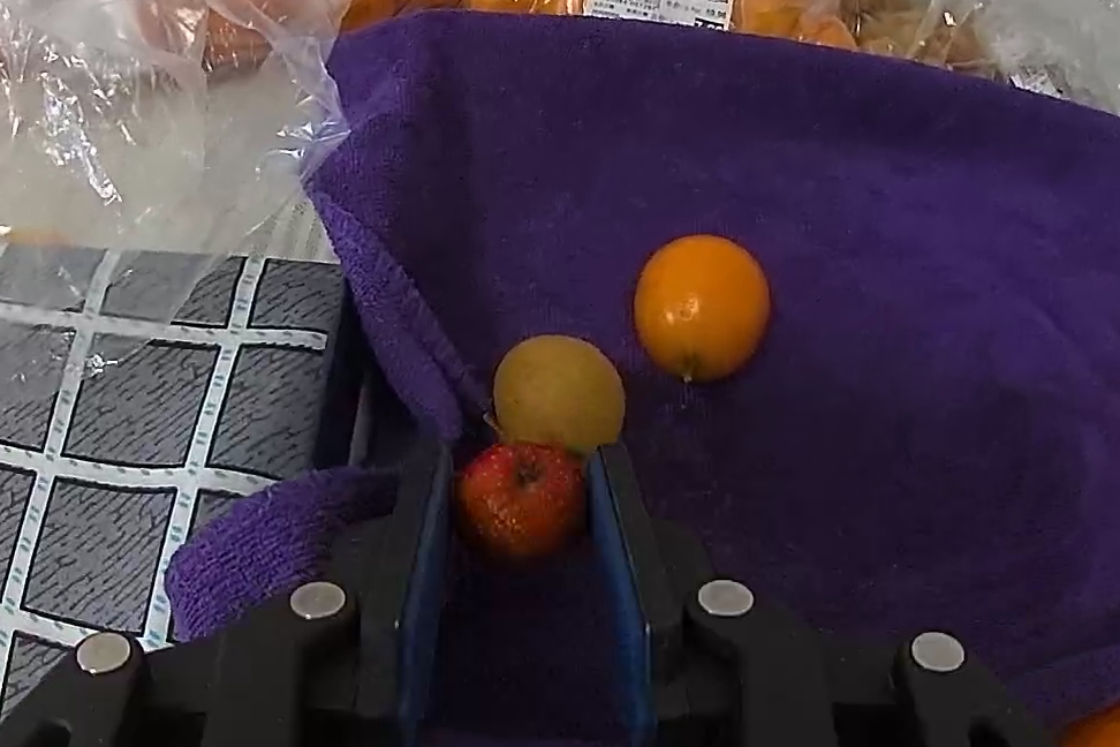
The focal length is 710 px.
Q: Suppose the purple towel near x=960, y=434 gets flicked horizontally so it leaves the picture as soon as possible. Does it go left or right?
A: Right.
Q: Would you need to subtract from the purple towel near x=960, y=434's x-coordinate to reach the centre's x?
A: Yes.
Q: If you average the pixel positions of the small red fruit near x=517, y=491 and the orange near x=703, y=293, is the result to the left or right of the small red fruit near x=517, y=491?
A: Right.
